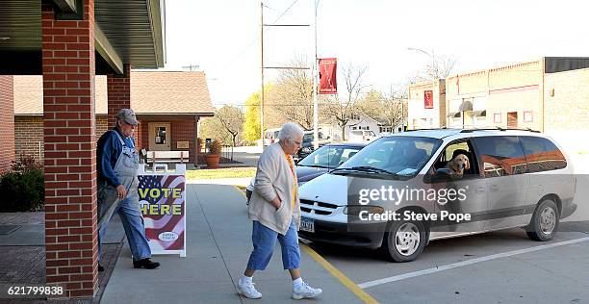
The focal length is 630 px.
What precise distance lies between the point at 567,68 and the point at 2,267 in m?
45.8

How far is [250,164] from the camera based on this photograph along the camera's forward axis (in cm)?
3250

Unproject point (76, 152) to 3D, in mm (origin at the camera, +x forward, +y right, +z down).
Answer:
(5945, -2064, 5)

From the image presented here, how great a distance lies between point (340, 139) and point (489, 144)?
5889 centimetres

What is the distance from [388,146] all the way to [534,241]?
2.85 meters

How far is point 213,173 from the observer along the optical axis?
84.6 feet

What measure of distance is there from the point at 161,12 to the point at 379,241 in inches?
171

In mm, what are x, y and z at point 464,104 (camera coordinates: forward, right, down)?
(54000, 14609, -4097)

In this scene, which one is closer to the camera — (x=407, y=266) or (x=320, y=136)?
(x=407, y=266)

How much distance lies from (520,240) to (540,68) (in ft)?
123

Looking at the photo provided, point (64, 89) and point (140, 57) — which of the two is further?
point (140, 57)

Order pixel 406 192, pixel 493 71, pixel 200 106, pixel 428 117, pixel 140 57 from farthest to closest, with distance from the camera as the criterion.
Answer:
pixel 428 117 → pixel 493 71 → pixel 200 106 → pixel 140 57 → pixel 406 192

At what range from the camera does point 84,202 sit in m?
5.98

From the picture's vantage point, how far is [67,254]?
596 centimetres

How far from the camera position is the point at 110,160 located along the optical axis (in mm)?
7051

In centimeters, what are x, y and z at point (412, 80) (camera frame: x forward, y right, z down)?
(7288, 1368, -832)

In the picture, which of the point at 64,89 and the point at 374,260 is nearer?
the point at 64,89

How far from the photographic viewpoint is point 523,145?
9891 mm

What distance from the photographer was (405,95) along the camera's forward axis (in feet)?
242

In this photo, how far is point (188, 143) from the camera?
106ft

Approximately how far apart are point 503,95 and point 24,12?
149 ft

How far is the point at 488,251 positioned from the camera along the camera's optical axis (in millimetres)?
9289

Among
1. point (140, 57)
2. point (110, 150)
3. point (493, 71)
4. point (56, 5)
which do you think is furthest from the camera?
point (493, 71)
